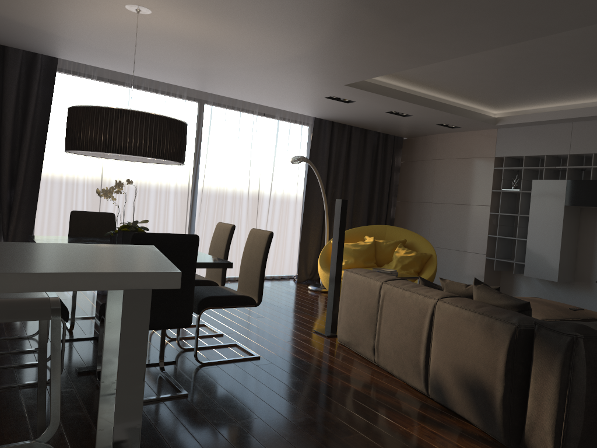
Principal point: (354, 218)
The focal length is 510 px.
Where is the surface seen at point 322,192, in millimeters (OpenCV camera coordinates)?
(-439, -364, 6997)

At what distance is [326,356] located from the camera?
161 inches

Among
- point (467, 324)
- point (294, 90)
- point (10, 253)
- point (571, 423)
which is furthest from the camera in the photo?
point (294, 90)

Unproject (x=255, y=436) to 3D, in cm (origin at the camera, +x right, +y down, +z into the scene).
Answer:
(-50, 110, 260)

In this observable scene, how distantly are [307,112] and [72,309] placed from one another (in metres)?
4.18

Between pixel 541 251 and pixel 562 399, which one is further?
pixel 541 251

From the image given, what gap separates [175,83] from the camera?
6.13m

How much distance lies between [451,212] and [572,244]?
1897 millimetres

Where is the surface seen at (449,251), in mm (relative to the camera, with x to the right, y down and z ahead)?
(1448, 495, 7876)

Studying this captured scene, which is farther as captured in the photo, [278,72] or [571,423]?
[278,72]

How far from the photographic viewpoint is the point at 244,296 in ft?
12.4

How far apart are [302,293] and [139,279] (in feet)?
18.9

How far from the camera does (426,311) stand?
3355 mm

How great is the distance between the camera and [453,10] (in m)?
3.27

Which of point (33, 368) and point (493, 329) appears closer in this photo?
point (493, 329)

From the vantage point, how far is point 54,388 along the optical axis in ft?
5.61

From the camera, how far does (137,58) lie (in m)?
5.09

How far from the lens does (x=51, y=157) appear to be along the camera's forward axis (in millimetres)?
5799

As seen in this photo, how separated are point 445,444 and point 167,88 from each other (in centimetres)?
567

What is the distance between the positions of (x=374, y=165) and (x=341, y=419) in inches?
246

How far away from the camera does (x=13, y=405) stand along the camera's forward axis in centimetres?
271

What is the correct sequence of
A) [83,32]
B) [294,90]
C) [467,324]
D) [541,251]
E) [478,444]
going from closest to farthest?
[478,444] < [467,324] < [83,32] < [294,90] < [541,251]

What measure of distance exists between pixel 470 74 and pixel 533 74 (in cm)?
62
